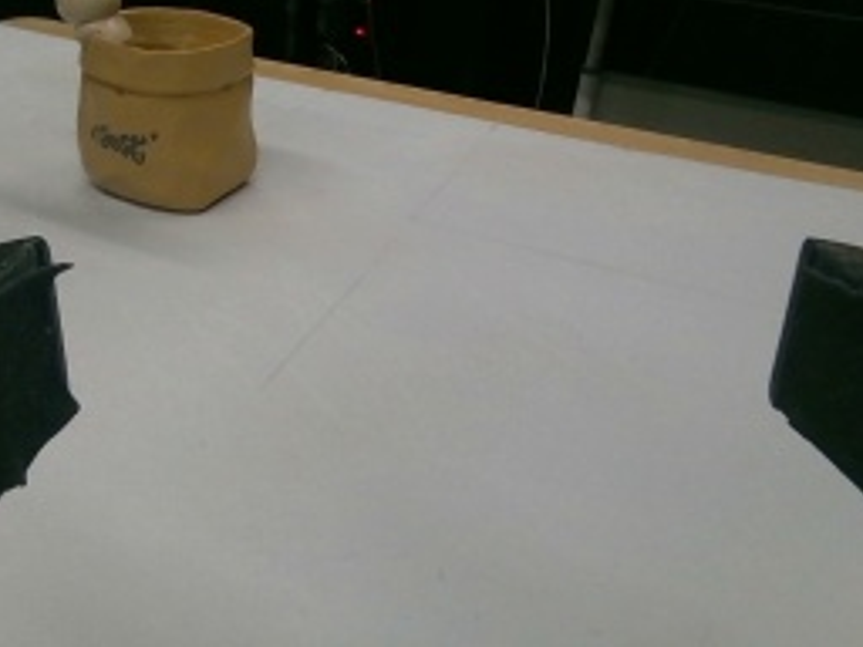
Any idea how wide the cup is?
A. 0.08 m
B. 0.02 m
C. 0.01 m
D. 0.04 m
A
